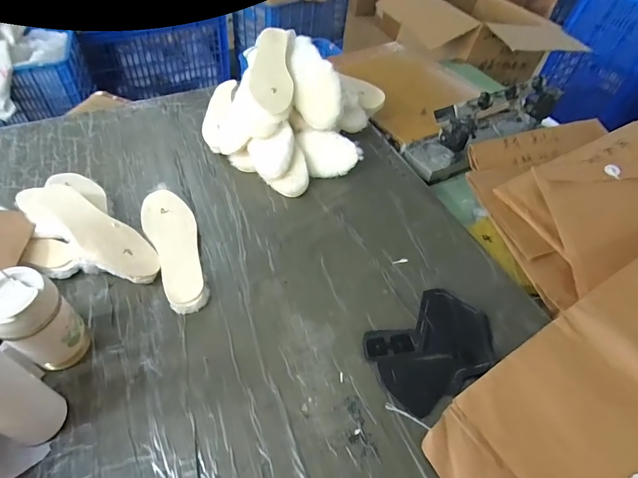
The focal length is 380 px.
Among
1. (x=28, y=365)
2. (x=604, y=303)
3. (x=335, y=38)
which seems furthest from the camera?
(x=335, y=38)

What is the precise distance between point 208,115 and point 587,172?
2.523ft

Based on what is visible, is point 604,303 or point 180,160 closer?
point 604,303

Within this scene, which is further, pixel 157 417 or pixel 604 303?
pixel 604 303

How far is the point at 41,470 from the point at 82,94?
1523 mm

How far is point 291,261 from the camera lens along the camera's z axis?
65.1cm

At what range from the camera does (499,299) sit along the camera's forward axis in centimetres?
62.4

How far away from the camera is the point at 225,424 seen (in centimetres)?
48.5

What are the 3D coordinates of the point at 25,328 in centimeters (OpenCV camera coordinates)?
(-34.4, 10.6, 40.9)

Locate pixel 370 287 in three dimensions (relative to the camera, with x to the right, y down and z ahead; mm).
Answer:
(81, 79, 631)

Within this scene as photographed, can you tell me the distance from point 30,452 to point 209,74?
79.38 inches

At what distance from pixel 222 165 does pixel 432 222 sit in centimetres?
43.3

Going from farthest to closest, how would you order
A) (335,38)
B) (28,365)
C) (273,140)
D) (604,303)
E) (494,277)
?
(335,38) > (273,140) > (494,277) > (604,303) > (28,365)

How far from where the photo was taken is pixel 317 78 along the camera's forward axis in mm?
749

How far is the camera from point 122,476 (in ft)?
1.432

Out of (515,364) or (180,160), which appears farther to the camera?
(180,160)

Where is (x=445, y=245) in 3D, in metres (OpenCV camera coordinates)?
(0.215, 0.010, 0.683)

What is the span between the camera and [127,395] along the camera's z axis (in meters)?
0.496

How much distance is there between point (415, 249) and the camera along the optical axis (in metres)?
0.680

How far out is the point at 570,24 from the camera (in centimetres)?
214.2

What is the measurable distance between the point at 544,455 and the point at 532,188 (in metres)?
0.438

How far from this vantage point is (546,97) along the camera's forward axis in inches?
33.59

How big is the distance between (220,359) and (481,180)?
0.557 metres
